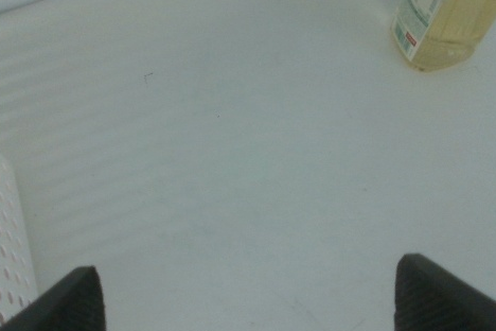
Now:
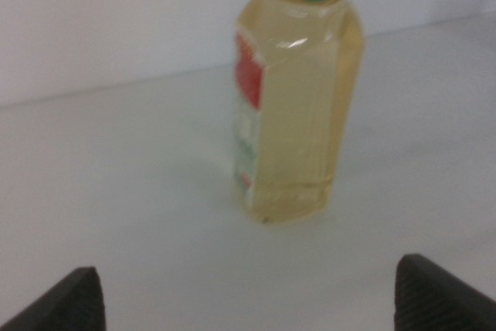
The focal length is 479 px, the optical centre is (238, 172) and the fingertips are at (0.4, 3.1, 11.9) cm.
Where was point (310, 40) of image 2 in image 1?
out of view
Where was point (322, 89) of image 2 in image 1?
out of view
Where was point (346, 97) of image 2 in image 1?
out of view
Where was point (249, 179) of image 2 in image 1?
[416, 39]
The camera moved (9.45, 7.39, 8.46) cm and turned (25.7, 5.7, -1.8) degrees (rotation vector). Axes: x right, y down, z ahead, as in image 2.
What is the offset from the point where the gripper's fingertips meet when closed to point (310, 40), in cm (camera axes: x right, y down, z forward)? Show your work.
Same point in image 1: out of view, so can't triangulate
Depth by eye: about 24.8 cm
Right of the camera = (x - centre x) * depth / focal length = (310 - 238) * 24.8 / 479 = 3.7 cm
Down from the camera = (y - centre y) * depth / focal length = (40 - 172) * 24.8 / 479 = -6.8 cm
From the fingertips = (right, down, depth) - fingertips = (3.7, -6.8, 24.8) - (0.4, 3.1, 11.9) = (3.3, -9.9, 12.9) cm
Would the fingertips close on that exact spot? no
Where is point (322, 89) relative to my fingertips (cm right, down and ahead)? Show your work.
Same point in image 1: out of view, so can't triangulate
Depth by eye: about 26.9 cm
Right of the camera = (x - centre x) * depth / focal length = (322 - 238) * 26.9 / 479 = 4.7 cm
Down from the camera = (y - centre y) * depth / focal length = (89 - 172) * 26.9 / 479 = -4.7 cm
From the fingertips = (right, down, depth) - fingertips = (4.7, -4.7, 26.9) - (0.4, 3.1, 11.9) = (4.3, -7.8, 15.0) cm
Would the fingertips close on that exact spot? no
